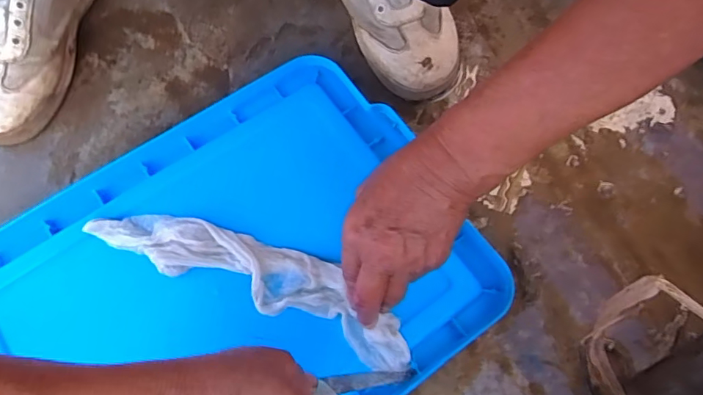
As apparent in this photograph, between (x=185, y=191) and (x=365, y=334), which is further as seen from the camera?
(x=185, y=191)

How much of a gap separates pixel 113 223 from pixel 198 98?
150 millimetres

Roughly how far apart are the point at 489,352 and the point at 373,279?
0.14 meters

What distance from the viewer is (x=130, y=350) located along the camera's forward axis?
0.39 m

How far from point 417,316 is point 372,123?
0.18m

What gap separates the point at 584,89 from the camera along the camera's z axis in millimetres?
259

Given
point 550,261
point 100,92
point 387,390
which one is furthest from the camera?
point 100,92

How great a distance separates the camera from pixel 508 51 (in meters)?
0.50

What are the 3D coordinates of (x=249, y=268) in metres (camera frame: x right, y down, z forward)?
(-0.082, 0.057, 0.389)

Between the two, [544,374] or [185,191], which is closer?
[544,374]

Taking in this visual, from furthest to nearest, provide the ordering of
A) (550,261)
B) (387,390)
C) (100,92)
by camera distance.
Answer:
(100,92)
(550,261)
(387,390)

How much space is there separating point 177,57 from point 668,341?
0.52m

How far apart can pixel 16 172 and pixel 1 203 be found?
3.1 centimetres

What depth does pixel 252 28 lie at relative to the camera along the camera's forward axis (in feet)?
1.66

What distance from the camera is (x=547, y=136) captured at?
0.933 feet

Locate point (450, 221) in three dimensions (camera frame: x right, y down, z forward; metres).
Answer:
(0.065, 0.016, 0.321)

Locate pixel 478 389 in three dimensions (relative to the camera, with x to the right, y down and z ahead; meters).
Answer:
(0.101, 0.153, 0.385)

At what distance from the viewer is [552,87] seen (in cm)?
26.5

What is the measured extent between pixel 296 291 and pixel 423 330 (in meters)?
0.10

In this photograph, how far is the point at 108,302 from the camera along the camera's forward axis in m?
0.40

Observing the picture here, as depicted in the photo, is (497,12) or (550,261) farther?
(497,12)

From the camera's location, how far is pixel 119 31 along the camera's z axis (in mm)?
506

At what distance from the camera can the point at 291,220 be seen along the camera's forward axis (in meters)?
0.43
